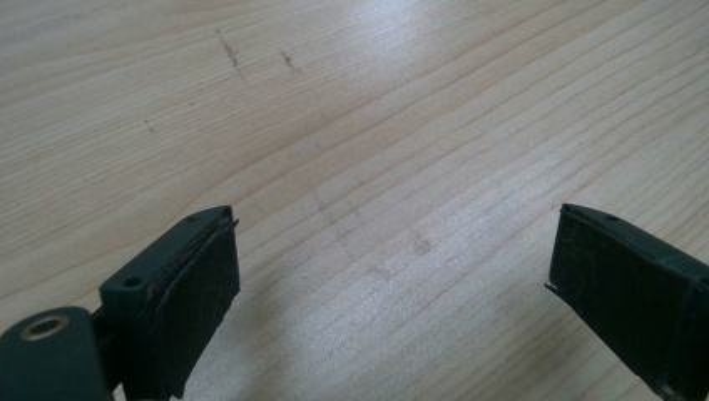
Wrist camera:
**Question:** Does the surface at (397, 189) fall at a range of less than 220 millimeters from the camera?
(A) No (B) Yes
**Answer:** (B)

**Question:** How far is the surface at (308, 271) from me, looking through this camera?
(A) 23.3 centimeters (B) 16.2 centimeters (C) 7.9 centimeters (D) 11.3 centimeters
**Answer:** (D)

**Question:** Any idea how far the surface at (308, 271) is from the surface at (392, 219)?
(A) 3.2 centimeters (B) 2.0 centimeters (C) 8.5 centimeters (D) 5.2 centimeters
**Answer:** (A)

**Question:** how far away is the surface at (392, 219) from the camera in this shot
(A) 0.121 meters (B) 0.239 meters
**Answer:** (A)

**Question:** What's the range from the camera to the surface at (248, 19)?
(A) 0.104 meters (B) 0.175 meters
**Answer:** (B)

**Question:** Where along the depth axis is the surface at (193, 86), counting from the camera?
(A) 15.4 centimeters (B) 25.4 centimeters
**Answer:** (A)

